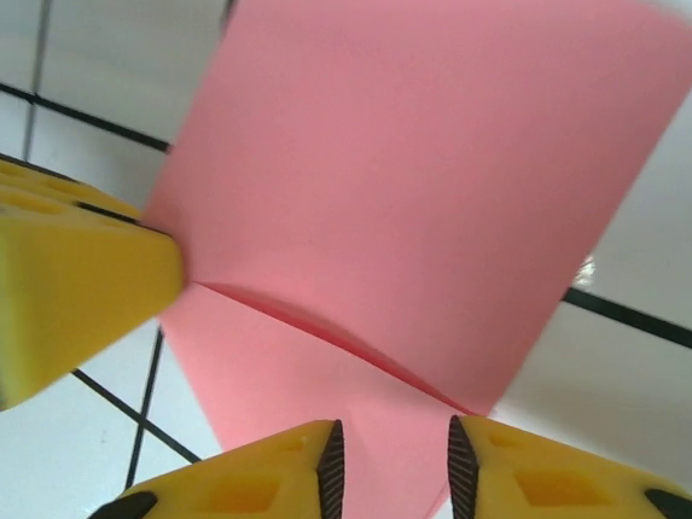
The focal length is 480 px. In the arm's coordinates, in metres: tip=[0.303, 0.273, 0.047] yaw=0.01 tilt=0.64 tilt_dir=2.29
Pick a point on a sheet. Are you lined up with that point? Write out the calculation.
Sheet: pixel (411, 165)
Where the gripper would land if it went straight down: (451, 401)
Error right in the image: about -0.009 m
Error up in the image: about 0.061 m
Image right, in the arm's axes = (cos(yaw), sin(yaw)) = (cos(0.01), sin(0.01)) = (1.000, 0.010)
Image up, in the arm's axes = (-sin(yaw), cos(yaw)) = (-0.010, 1.000)
Move = error right * image right + error up * image up = -0.009 * (1.000, 0.010) + 0.061 * (-0.010, 1.000) = (-0.010, 0.061) m
Goal = tip + move = (0.303, 0.273) + (-0.010, 0.061) = (0.293, 0.334) m
Distance to move = sqrt((-0.010)^2 + 0.061^2) = 0.062 m
Lined up (within 0.02 m)? 0.062 >= 0.02, so no
